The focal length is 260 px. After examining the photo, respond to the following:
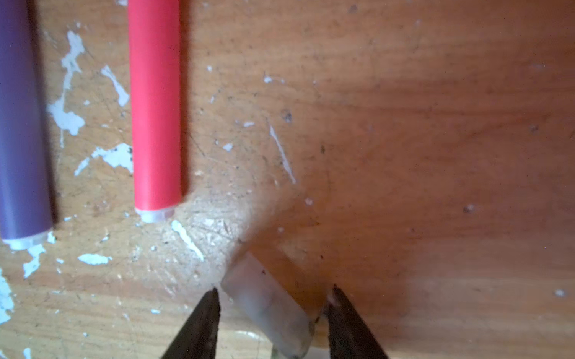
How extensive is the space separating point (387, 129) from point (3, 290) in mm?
189

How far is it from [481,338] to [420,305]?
0.076 feet

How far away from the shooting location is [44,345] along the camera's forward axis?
0.424ft

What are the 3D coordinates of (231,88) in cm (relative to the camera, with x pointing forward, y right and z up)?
(8.7, -2.0, 3.0)

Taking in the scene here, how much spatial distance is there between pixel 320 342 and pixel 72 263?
0.112 meters

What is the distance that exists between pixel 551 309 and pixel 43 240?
7.56 inches

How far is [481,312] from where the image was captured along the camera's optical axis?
9.8cm

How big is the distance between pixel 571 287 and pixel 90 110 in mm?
178

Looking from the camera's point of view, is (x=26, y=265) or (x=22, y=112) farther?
(x=26, y=265)

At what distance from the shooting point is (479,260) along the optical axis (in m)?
0.093

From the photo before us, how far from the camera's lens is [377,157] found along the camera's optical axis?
0.287 feet

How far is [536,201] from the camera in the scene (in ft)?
0.282

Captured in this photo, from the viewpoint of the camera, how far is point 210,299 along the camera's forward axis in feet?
0.288

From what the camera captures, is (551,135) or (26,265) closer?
(551,135)

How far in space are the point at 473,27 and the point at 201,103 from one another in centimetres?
8.8

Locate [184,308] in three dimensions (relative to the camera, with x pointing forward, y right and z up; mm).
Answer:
(113, -45, -51)

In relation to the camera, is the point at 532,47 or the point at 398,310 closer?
the point at 532,47

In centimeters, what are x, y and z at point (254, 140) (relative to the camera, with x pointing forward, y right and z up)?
(9.1, -1.2, 1.3)

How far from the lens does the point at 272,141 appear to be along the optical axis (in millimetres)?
90

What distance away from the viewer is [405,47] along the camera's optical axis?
7.8cm

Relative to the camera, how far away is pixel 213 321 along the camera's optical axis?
0.287 ft
